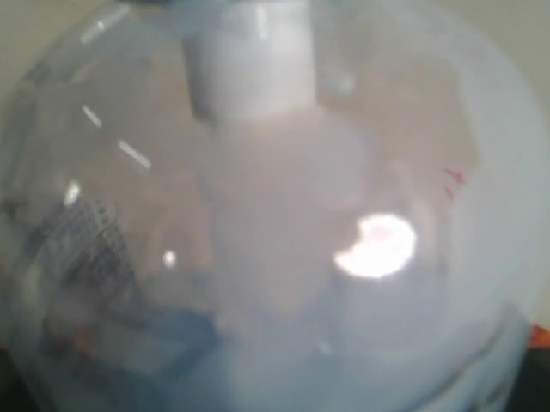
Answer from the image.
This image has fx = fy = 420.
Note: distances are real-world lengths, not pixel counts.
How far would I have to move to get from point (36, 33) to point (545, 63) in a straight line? 49.1 cm.
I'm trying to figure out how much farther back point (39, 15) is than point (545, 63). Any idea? 20.1 cm.
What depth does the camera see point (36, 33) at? 47.5 cm.
